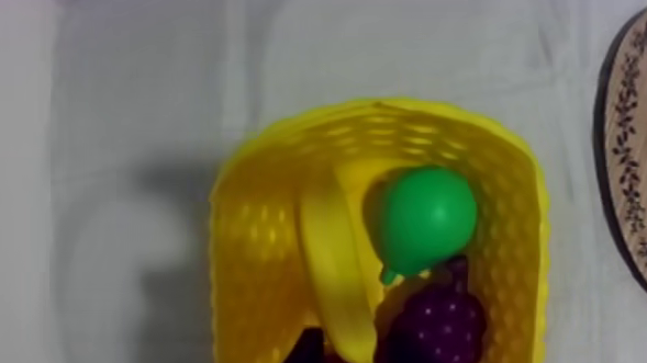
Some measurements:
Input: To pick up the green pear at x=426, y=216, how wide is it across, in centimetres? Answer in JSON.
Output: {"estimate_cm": 7.0}
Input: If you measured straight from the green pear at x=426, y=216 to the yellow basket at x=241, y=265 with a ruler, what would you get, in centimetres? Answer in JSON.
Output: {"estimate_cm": 12.2}
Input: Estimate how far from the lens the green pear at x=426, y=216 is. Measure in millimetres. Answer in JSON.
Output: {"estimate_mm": 274}
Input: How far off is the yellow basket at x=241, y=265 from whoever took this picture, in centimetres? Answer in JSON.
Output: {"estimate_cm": 25.6}
